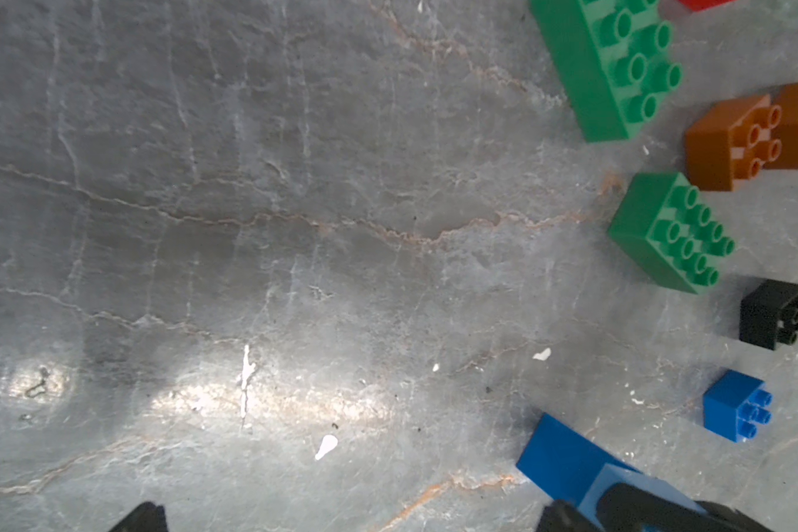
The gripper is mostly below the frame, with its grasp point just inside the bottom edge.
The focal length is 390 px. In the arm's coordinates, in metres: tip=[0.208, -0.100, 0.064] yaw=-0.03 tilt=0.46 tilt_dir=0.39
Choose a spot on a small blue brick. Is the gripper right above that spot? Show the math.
Small blue brick: at (735, 402)
Spot straight below the gripper: (284, 399)
Gap right in the picture ≈ 0.299 m
Gap up in the picture ≈ -0.065 m
Picture right, in the arm's axes = (cos(yaw), sin(yaw)) = (cos(-0.03), sin(-0.03)) = (1.000, -0.030)
Picture up, in the arm's axes = (-sin(yaw), cos(yaw)) = (0.030, 1.000)
Move = gap right × picture right + gap up × picture up = 0.299 × (1.000, -0.030) + (-0.065) × (0.030, 1.000) = (0.297, -0.074) m
Goal = tip + move = (0.208, -0.100) + (0.297, -0.074) = (0.505, -0.174) m
Distance to move = √(0.297² + (-0.074)²) = 0.306 m
Lined up (within 0.02 m)? 0.306 ≥ 0.02, so no
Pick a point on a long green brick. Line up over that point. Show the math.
Long green brick: at (594, 5)
Spot straight below the gripper: (284, 399)
Gap right in the picture ≈ 0.109 m
Gap up in the picture ≈ 0.125 m
Picture right, in the arm's axes = (cos(yaw), sin(yaw)) = (cos(-0.03), sin(-0.03)) = (1.000, -0.030)
Picture up, in the arm's axes = (-sin(yaw), cos(yaw)) = (0.030, 1.000)
Move = gap right × picture right + gap up × picture up = 0.109 × (1.000, -0.030) + 0.125 × (0.030, 1.000) = (0.113, 0.122) m
Goal = tip + move = (0.208, -0.100) + (0.113, 0.122) = (0.321, 0.022) m
Distance to move = √(0.113² + 0.122²) = 0.166 m
Lined up already (within 0.02 m)? 0.166 ≥ 0.02, so no
